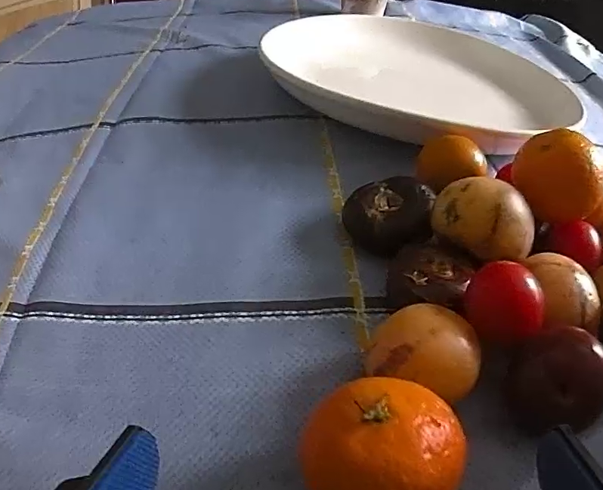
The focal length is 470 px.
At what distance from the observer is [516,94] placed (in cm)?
37.4

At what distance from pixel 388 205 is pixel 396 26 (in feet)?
0.998

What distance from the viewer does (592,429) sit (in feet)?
0.459

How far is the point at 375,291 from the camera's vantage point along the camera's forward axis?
0.195 metres

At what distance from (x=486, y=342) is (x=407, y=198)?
0.279 feet

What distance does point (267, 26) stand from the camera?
500 mm

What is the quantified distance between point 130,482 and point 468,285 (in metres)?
0.126

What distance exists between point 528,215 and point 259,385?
0.128m

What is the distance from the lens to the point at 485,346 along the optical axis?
0.552 feet

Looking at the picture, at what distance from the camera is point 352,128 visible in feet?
1.001

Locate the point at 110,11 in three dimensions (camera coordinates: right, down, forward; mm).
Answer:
(-280, -344, 576)

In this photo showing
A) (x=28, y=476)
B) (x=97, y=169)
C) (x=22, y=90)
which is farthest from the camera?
(x=22, y=90)

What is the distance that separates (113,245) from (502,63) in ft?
1.253

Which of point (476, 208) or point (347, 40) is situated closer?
point (476, 208)

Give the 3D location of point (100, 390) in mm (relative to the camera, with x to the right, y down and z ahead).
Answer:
(-74, 51, 153)

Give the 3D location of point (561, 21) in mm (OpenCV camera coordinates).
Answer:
(825, -774, 1240)

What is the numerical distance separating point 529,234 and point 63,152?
0.908 ft

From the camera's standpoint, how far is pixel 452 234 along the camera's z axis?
7.18 inches

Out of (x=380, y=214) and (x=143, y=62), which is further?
(x=143, y=62)

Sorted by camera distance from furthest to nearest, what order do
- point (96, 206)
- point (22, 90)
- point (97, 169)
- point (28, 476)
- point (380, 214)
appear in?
1. point (22, 90)
2. point (97, 169)
3. point (96, 206)
4. point (380, 214)
5. point (28, 476)

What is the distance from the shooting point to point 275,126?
0.303m

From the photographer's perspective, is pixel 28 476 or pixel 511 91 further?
pixel 511 91

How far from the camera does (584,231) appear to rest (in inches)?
7.73
